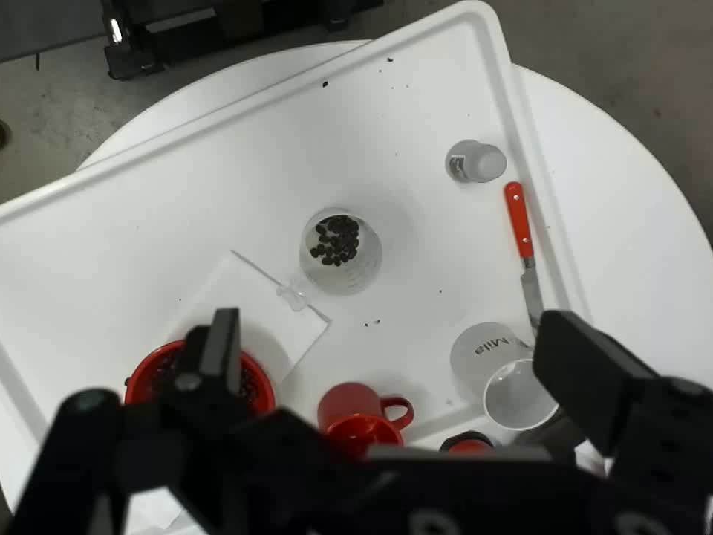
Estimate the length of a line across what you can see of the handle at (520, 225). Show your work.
Real size ≈ 8.9 cm
Edge pixels: (511, 182), (527, 259)
Size in pixels = √((527 − 511)² + (259 − 182)²) = 79 px
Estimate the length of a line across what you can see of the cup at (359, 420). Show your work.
Real size ≈ 10.2 cm
Edge pixels: (318, 407), (400, 434)
Size in pixels = √((400 − 318)² + (434 − 407)²) = 86 px
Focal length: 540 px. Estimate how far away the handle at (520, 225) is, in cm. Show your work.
Distance from the camera = focal length × real size / size in pixels = 540 × 8.9 / 79 = 60.8 cm
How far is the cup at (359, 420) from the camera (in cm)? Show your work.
Distance from the camera = focal length × real size / size in pixels = 540 × 10.2 / 86 = 64.0 cm
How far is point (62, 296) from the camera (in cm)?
62.8
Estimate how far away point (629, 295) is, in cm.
63.6
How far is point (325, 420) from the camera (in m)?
0.628
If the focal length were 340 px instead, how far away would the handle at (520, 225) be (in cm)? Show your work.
Distance from the camera = focal length × real size / size in pixels = 340 × 8.9 / 79 = 38.3 cm
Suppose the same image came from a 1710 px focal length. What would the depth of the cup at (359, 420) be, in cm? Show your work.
Distance from the camera = focal length × real size / size in pixels = 1710 × 10.2 / 86 = 202.8 cm
